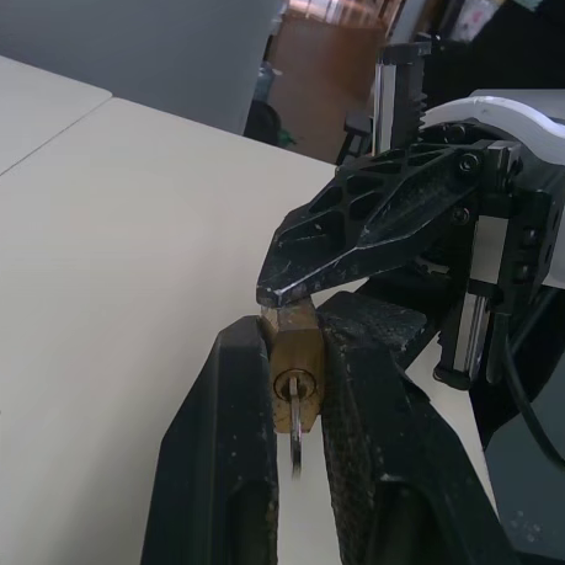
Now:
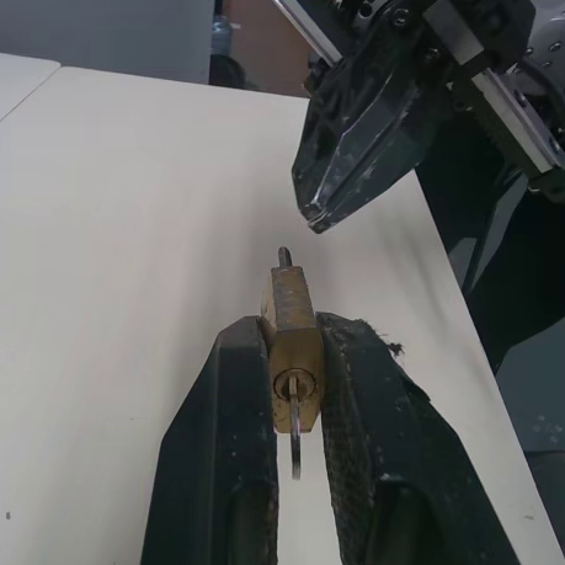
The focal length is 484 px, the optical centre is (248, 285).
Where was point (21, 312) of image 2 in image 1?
[40, 340]
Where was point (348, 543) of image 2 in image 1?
on the gripper
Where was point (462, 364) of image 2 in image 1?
hidden
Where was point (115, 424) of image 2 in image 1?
[114, 472]
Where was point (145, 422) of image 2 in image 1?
[144, 476]
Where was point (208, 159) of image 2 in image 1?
[239, 213]
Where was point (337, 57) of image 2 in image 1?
moved
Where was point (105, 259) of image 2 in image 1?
[127, 299]
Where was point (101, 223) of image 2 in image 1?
[128, 262]
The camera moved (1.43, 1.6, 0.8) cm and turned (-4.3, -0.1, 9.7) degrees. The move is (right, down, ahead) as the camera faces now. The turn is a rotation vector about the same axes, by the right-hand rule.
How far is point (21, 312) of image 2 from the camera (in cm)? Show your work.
In image 1: (40, 340)
Lens distortion: small
Without the rotation = (40, 340) rotated by (4.3, 0.1, -9.7) degrees = (52, 337)
Parallax in x = 52 - 21 = 31 px
Pixels from centre = 52 - 248 = -196 px
Depth = (focal length × move right - pixels from centre × move ahead) / parallax = (484 × 1.43 - (-196) × 0.8) / 31 = (692.12 - (-156.8)) / 31 = 848.92 / 31 = 27.4 cm
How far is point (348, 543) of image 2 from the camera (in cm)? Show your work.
In image 1: it moves with the camera, so can't triangulate
Estimated depth ≈ 7.0 cm
